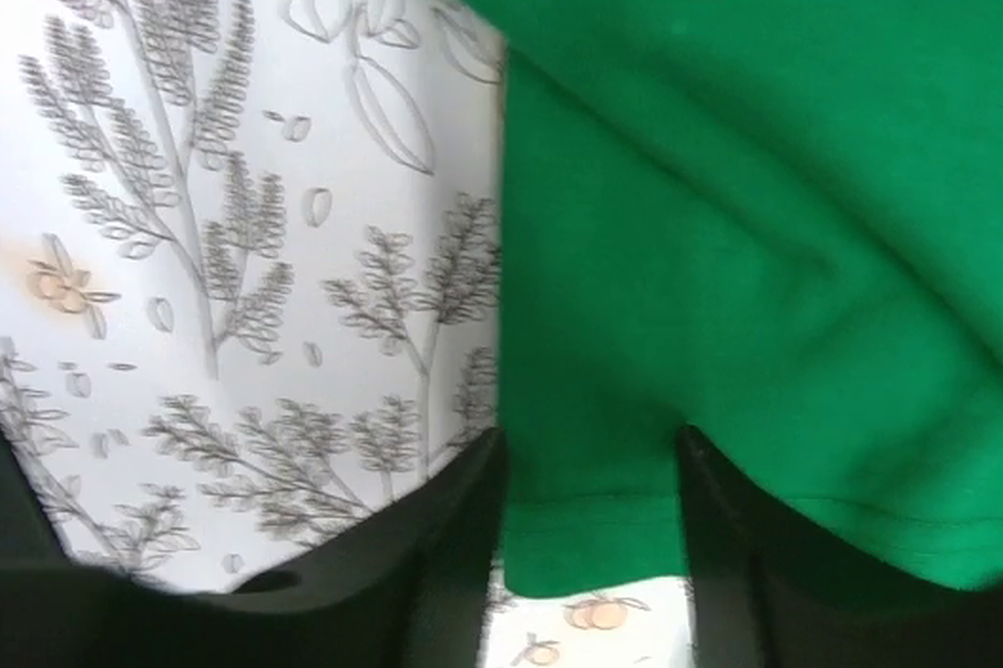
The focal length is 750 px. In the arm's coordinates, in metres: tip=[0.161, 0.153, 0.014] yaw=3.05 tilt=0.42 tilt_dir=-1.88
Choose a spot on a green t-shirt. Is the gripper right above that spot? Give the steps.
Green t-shirt: pixel (854, 186)
Going straight down, the gripper lands at: (589, 442)
Gap right in the image ≈ 0.037 m
Gap up in the image ≈ 0.056 m
Image right, in the arm's axes = (cos(yaw), sin(yaw)) = (cos(3.05), sin(3.05)) = (-0.996, 0.091)
Image up, in the arm's axes = (-sin(yaw), cos(yaw)) = (-0.091, -0.996)
Move = gap right × image right + gap up × image up = 0.037 × (-0.996, 0.091) + 0.056 × (-0.091, -0.996) = (-0.042, -0.052) m
Goal = tip + move = (0.161, 0.153) + (-0.042, -0.052) = (0.119, 0.101) m
Length of the move = √((-0.042)² + (-0.052)²) = 0.067 m
Lined up (within 0.02 m)? 0.067 ≥ 0.02, so no
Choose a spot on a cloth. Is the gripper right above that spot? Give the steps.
Cloth: pixel (243, 109)
Going straight down, the gripper lands at: (589, 442)
Gap right in the image ≈ -0.055 m
Gap up in the image ≈ 0.064 m
Image right, in the arm's axes = (cos(yaw), sin(yaw)) = (cos(3.05), sin(3.05)) = (-0.996, 0.091)
Image up, in the arm's axes = (-sin(yaw), cos(yaw)) = (-0.091, -0.996)
Move = gap right × image right + gap up × image up = -0.055 × (-0.996, 0.091) + 0.064 × (-0.091, -0.996) = (0.049, -0.069) m
Goal = tip + move = (0.161, 0.153) + (0.049, -0.069) = (0.210, 0.084) m
Length of the move = √(0.049² + (-0.069)²) = 0.085 m
Lined up (within 0.02 m)? 0.085 ≥ 0.02, so no
